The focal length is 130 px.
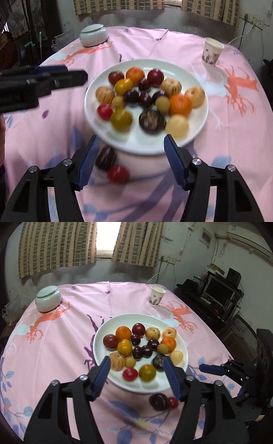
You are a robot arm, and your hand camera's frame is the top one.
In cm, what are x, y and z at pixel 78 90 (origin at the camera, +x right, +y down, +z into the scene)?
(-15.0, -5.1, 30.4)

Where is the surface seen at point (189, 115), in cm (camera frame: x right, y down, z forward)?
(10.5, 1.0, 23.7)

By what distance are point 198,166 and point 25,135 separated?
35.0 cm

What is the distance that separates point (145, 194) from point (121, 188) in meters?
0.038

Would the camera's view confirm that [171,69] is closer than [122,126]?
No

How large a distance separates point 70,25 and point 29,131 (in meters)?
1.532

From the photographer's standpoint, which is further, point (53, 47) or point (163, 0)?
point (53, 47)

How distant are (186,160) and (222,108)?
22.9cm

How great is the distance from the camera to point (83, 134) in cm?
22.8

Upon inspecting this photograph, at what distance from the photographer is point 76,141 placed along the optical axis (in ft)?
0.711

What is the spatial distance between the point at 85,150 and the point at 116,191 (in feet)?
0.390

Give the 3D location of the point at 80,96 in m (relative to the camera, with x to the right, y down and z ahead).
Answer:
(-0.140, -0.036, 0.292)

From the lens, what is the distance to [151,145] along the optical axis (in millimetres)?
202

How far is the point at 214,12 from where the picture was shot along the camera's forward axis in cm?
53.7

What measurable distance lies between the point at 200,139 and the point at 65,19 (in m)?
1.783

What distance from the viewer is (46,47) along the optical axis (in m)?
1.192

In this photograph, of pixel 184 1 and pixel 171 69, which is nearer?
pixel 171 69

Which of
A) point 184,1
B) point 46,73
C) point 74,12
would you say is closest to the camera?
point 46,73

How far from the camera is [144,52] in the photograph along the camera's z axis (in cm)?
41.9

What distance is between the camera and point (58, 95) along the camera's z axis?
30.1cm

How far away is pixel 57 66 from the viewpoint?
15.5 centimetres

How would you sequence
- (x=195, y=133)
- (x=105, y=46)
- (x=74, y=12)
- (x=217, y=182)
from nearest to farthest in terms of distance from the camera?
(x=217, y=182)
(x=195, y=133)
(x=105, y=46)
(x=74, y=12)

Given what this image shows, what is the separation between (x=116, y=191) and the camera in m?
0.166
